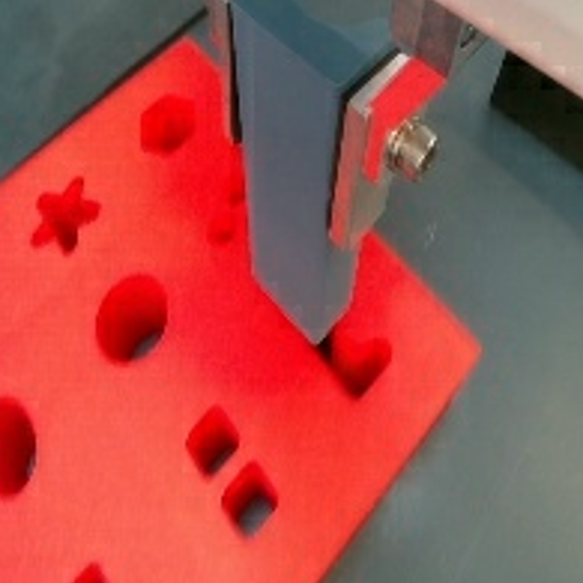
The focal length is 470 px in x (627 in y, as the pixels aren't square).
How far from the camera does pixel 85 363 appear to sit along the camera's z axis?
21.8 cm

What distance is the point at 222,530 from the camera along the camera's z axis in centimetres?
19.2

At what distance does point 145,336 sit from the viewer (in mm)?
273

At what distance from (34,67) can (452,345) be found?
0.31 m

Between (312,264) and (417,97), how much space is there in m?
0.07

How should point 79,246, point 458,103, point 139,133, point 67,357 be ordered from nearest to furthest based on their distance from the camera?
point 67,357 < point 79,246 < point 139,133 < point 458,103

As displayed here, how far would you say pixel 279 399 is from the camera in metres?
0.21

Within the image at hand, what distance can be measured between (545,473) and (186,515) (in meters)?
0.18

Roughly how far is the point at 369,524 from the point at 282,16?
7.55 inches

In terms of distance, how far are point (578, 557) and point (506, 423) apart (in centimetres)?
5.4

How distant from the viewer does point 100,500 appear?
0.642ft

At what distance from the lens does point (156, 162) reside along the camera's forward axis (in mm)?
260

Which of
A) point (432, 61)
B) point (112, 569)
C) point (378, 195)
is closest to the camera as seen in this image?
point (432, 61)

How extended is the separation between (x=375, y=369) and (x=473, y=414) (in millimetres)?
65

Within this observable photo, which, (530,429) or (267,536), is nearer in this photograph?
(267,536)

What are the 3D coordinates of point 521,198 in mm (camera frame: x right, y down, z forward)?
(150, -46, 310)

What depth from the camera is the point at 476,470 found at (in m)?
0.25

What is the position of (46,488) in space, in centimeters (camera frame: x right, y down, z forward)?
(-10.5, 6.3, 19.7)

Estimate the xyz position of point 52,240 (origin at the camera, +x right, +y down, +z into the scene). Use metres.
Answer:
(-0.128, -0.020, 0.244)

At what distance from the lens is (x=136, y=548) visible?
18.9cm

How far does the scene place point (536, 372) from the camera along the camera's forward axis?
26.8cm

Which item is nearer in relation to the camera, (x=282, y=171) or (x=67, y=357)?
(x=282, y=171)

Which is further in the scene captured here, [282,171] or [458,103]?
[458,103]
